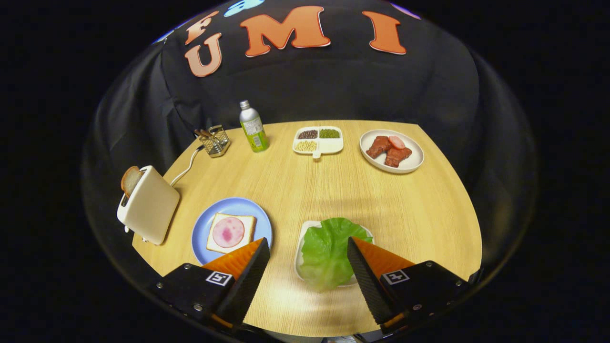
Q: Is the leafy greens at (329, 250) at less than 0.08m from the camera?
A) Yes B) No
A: B) No
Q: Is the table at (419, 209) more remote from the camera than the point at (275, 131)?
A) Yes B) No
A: B) No
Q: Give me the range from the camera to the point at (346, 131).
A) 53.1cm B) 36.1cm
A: A) 53.1cm
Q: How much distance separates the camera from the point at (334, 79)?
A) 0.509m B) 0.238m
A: A) 0.509m
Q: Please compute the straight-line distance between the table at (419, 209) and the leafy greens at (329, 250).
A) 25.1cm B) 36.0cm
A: A) 25.1cm
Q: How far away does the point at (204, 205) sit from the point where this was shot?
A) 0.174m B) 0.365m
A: B) 0.365m
